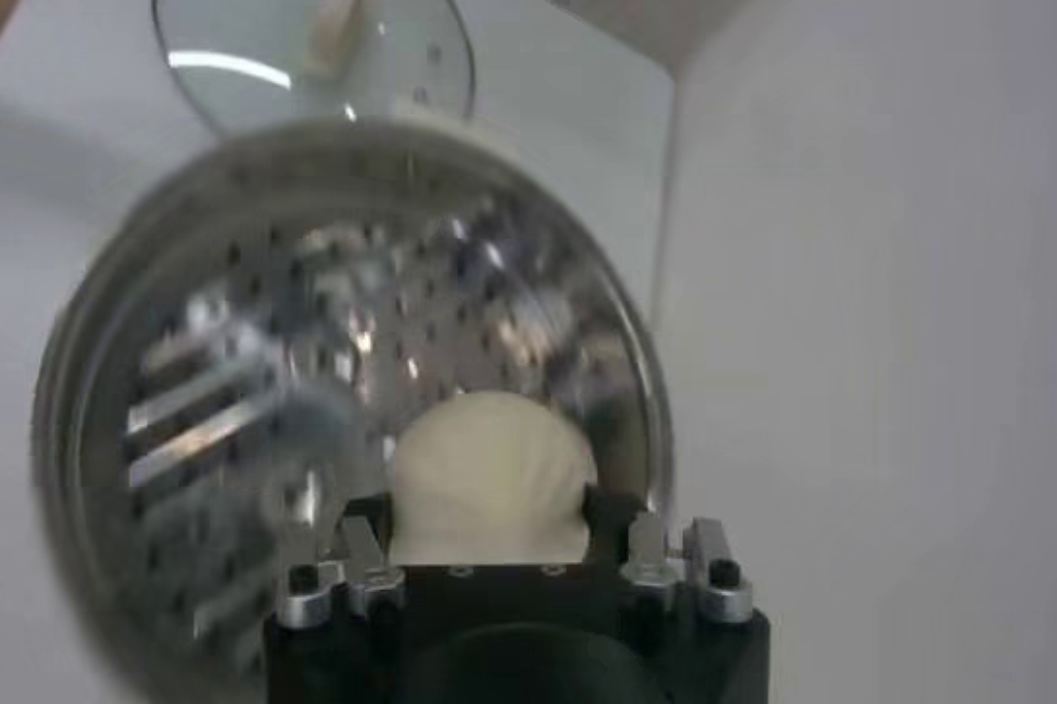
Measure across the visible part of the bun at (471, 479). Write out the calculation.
True size ≈ 7.2 cm
Edge pixels: (394, 479), (596, 479)
Size in pixels = 596 − 394 = 202 px
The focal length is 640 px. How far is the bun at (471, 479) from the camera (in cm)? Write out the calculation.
Depth = focal length × true size ÷ size in pixels = 640 × 7.2 ÷ 202 = 22.8 cm
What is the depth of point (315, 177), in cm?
33.3
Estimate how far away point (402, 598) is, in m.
0.153
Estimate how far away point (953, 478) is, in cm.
37.1
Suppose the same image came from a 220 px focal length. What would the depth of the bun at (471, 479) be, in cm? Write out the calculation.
Depth = focal length × true size ÷ size in pixels = 220 × 7.2 ÷ 202 = 7.8 cm
